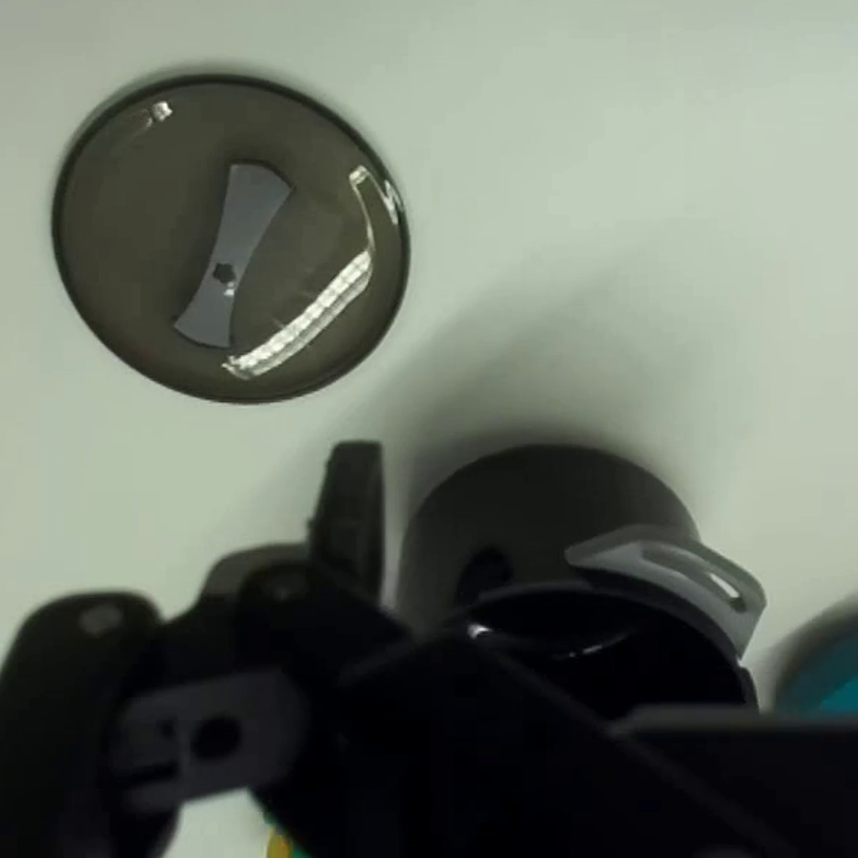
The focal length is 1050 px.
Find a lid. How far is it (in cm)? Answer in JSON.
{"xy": [227, 213], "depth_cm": 33.1}
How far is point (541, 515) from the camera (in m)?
0.33
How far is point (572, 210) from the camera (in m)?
0.34
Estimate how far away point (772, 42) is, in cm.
31.9
